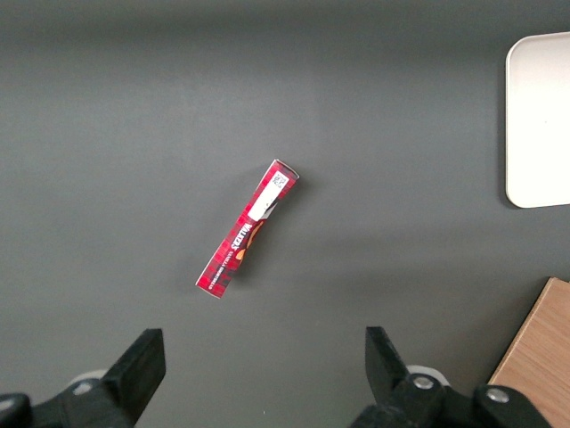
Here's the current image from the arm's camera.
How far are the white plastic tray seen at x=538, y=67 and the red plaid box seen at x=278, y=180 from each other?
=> 440 millimetres
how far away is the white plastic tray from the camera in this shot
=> 529 millimetres
